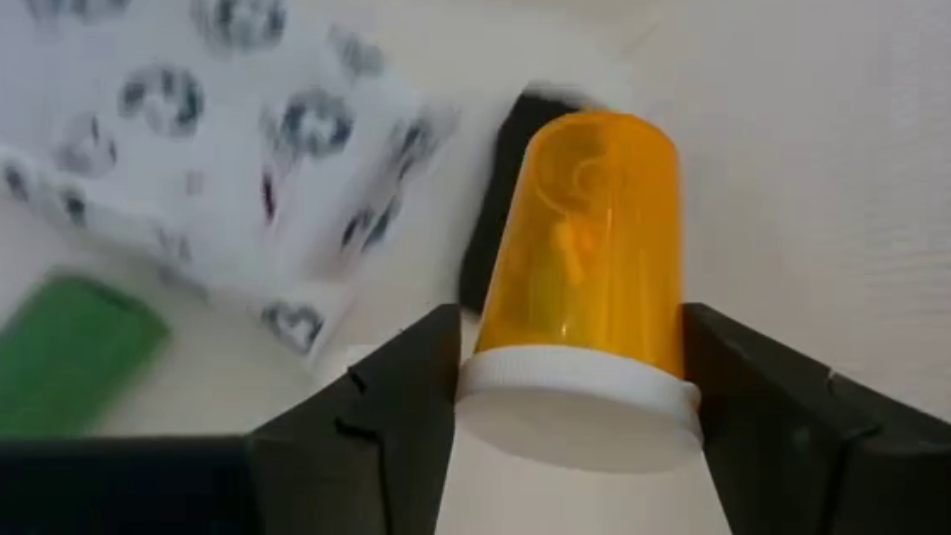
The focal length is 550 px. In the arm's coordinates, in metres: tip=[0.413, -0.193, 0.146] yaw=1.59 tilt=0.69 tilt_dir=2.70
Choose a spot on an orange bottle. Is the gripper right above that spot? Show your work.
Orange bottle: at (583, 250)
Spot straight below the gripper: (567, 324)
Error right in the picture ~ -0.006 m, after correcting for the viewing angle (in raw pixels, the point is right of the landing spot)
Error up in the picture ~ 0.011 m
Picture right, in the arm's axes = (cos(yaw), sin(yaw)) = (cos(1.59), sin(1.59)) = (-0.019, 1.000)
Picture up, in the arm's axes = (-sin(yaw), cos(yaw)) = (-1.000, -0.019)
Move = error right * picture right + error up * picture up = -0.006 * (-0.019, 1.000) + 0.011 * (-1.000, -0.019) = (-0.011, -0.006) m
Goal = tip + move = (0.413, -0.193) + (-0.011, -0.006) = (0.402, -0.199) m
Distance to move = sqrt((-0.011)**2 + (-0.006)**2) = 0.013 m
Lined up (within 0.02 m)? 0.013 < 0.02, so yes
